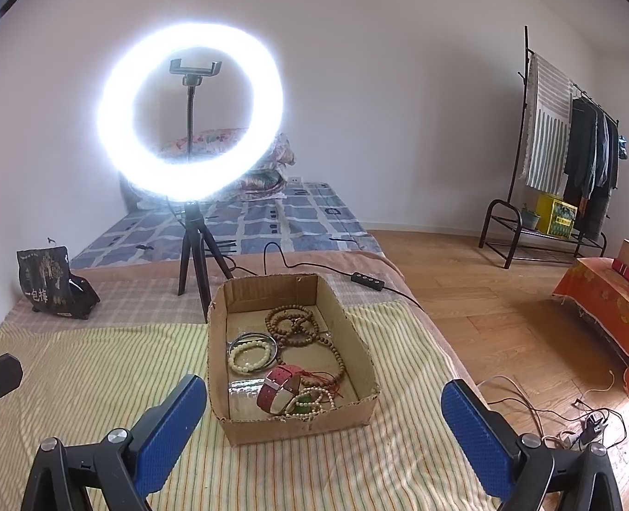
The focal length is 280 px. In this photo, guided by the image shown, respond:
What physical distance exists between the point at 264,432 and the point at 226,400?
7.7 centimetres

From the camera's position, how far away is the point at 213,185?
403mm

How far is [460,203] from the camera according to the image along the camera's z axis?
187.5 cm

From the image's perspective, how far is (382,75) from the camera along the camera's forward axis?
1.47 metres

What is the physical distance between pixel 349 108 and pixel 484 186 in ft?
3.74

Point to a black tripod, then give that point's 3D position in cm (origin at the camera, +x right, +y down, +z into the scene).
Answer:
(194, 250), at (-19.3, -1.2, 43.4)

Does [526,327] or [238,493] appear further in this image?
[526,327]

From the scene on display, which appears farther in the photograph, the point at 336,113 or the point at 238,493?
the point at 336,113

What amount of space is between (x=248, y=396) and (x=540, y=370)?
1032mm

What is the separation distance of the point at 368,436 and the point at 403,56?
6.327 feet

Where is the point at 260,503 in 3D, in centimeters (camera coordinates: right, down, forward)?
(-5.3, 22.9, 18.8)

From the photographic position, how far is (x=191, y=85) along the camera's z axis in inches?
12.34

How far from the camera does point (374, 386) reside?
0.27 meters

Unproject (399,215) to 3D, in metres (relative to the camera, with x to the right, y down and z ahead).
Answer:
(0.581, -0.282, 1.886)

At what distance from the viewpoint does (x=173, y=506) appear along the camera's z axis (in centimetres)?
16.7

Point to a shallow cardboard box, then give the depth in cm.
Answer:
(227, 430), 21.9 cm

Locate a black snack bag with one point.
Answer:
(49, 287)

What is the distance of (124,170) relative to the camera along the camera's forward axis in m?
0.34

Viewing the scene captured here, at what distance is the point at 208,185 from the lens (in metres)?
0.40

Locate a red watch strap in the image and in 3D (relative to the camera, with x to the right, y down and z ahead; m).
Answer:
[278, 389], at (-0.037, 0.131, 0.257)

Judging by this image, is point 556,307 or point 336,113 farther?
point 336,113
